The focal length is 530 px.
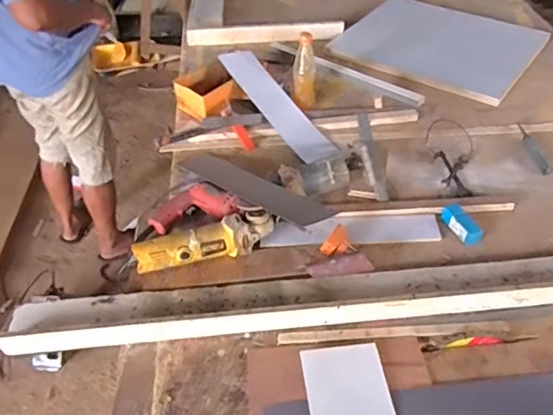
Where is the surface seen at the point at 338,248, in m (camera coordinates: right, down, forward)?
(0.116, 0.077, 0.987)

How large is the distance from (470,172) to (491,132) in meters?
0.17

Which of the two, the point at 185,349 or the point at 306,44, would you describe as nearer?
the point at 185,349

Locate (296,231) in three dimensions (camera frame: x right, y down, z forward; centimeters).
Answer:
(3.9, 4.8, 103.6)

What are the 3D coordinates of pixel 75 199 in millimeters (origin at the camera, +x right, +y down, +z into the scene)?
(-807, -33, 2113)

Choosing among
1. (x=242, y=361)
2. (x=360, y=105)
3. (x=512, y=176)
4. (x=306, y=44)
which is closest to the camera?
(x=242, y=361)

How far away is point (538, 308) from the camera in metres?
0.90

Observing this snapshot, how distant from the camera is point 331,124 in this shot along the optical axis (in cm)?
140.6

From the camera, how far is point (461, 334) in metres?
0.87

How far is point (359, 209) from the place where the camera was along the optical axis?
3.643ft

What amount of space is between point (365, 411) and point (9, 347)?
0.58m

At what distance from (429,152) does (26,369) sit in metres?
1.51

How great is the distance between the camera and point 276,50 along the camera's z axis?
1.62 metres

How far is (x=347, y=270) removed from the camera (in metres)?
0.95

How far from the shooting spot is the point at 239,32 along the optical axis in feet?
5.50

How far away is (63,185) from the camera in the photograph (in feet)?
6.69

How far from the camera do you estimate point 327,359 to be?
0.83m

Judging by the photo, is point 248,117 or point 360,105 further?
point 360,105

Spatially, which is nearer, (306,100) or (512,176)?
(512,176)

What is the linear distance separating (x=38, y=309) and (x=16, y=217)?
151.0 cm

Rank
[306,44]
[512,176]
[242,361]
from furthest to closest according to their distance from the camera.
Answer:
[306,44] > [512,176] > [242,361]

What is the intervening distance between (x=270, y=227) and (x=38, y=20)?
791 mm

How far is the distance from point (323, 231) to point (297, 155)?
289 millimetres
